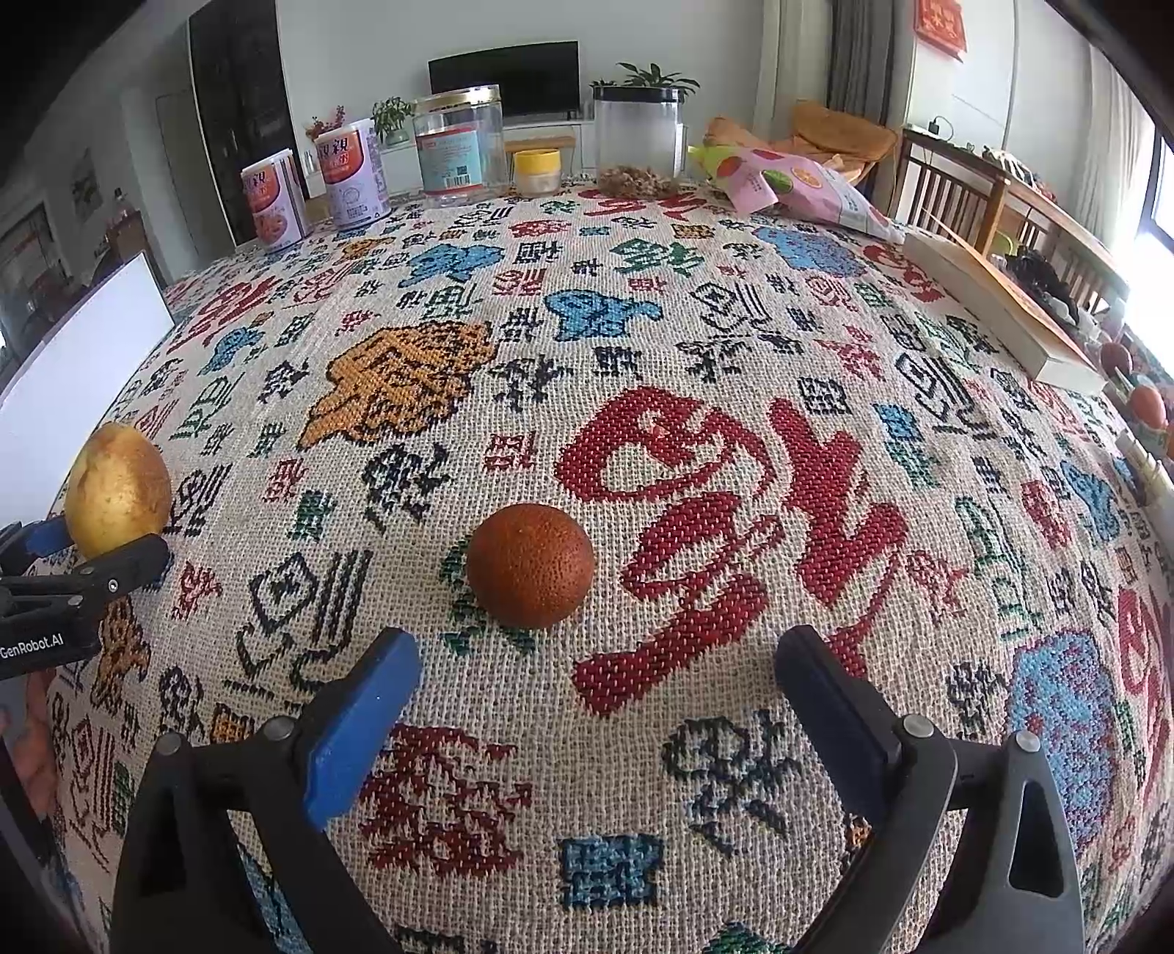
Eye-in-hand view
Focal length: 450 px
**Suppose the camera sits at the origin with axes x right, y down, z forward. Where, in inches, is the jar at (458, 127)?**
(-4.9, -13.8, 11.6)

